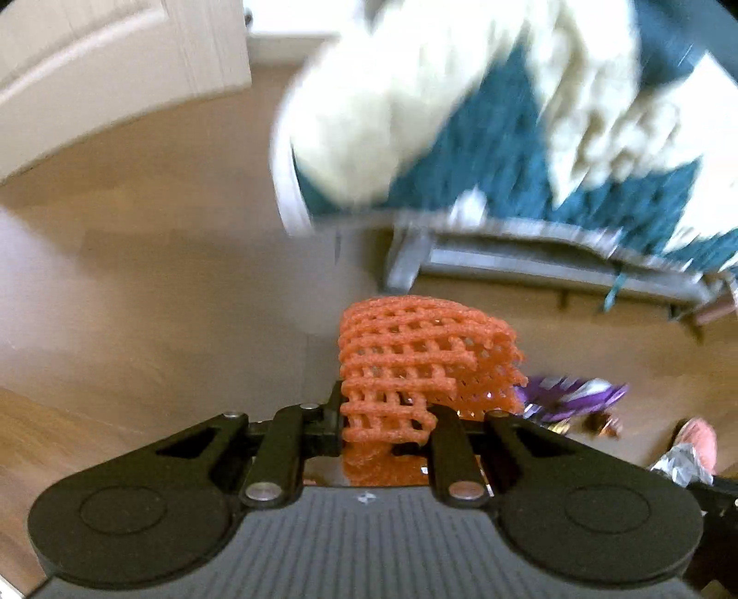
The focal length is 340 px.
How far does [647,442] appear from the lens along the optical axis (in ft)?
1.246

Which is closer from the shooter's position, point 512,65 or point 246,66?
point 512,65

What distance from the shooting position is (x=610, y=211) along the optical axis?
18.8 cm

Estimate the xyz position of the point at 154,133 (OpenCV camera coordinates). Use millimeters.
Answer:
(-371, -305, 471)

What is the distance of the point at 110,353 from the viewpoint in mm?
359

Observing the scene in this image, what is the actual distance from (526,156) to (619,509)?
16.6 centimetres

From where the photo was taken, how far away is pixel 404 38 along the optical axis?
0.313ft

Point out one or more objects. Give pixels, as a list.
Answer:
- orange foam net (415,365)

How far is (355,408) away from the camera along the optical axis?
0.092m

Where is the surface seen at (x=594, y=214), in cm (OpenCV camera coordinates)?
(15.7, -6.4, 19.7)

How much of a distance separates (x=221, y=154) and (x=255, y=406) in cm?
37.1

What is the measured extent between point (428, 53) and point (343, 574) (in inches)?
5.65

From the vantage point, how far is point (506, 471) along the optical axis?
2.79 inches

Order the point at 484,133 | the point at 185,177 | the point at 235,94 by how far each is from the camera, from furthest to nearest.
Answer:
1. the point at 235,94
2. the point at 185,177
3. the point at 484,133

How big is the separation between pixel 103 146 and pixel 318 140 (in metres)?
0.628

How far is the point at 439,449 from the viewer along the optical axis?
0.247 feet

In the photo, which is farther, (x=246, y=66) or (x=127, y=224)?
(x=246, y=66)

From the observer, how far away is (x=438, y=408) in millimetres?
97
